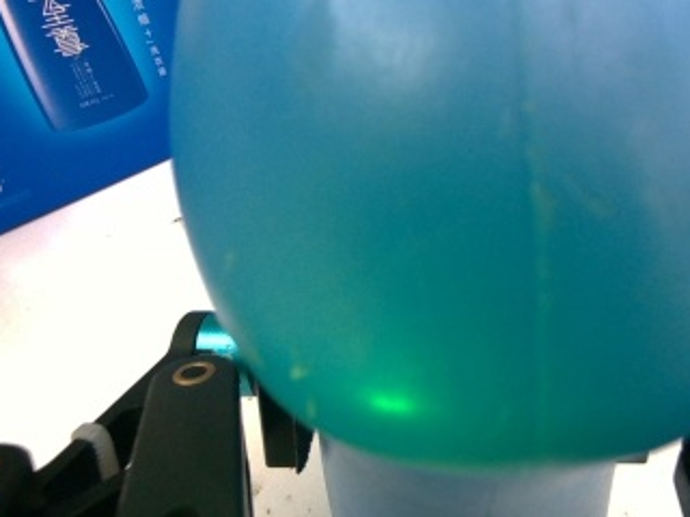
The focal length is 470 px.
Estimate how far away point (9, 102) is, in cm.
28.6
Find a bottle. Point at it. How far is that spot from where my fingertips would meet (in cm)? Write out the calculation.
Where the fingertips would meet: at (426, 285), depth ~ 11.2 cm
Bottle: at (74, 59), depth ~ 30.2 cm
Forward = object depth - fingertip depth = 30.2 - 11.2 = 19.0 cm
Right of the fingertips ~ -21.3 cm
Down from the fingertips ~ -13.6 cm
Straight-line distance = sqrt(forward**2 + right**2 + down**2) = sqrt(19.0**2 + (-21.3)**2 + (-13.6)**2) = 31.6 cm
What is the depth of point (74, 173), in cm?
32.5
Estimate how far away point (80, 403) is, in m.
0.20
